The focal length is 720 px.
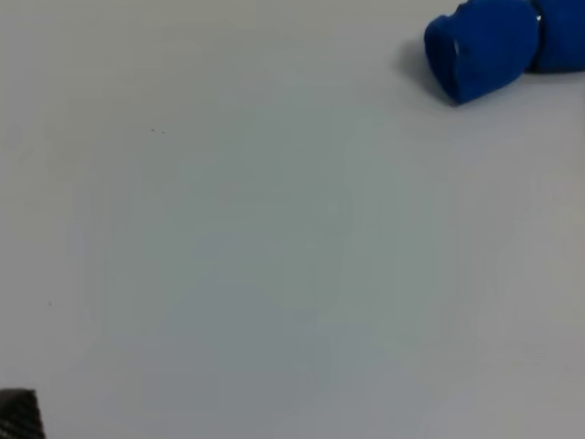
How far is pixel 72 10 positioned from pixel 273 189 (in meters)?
0.275

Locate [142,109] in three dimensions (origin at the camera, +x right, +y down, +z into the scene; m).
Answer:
(-0.114, -0.084, 0.560)

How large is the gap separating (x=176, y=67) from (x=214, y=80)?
0.116 feet

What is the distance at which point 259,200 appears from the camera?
50.0cm

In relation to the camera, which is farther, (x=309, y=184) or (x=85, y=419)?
(x=309, y=184)

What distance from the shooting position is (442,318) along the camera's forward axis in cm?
43.9

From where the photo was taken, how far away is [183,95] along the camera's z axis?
22.50 inches

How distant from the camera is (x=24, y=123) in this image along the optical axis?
21.52 inches

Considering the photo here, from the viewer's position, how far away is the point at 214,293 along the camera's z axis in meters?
0.448

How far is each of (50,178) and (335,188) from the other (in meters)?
0.198

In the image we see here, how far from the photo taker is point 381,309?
0.443 meters

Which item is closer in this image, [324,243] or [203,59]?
[324,243]

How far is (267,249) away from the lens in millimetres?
472

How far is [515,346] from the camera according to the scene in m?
0.427

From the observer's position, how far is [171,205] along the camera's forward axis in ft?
1.629

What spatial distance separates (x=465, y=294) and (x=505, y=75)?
0.650 ft

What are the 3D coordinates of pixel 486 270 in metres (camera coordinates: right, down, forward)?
(0.124, 0.033, 0.463)

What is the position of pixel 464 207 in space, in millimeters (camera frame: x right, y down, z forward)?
(119, -8, 499)

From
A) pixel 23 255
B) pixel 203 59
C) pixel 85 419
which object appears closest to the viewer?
pixel 85 419

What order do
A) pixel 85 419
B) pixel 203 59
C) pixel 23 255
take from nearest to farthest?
pixel 85 419 < pixel 23 255 < pixel 203 59

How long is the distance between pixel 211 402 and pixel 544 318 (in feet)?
0.677

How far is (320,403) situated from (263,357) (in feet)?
0.143

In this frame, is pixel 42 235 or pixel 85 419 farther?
pixel 42 235
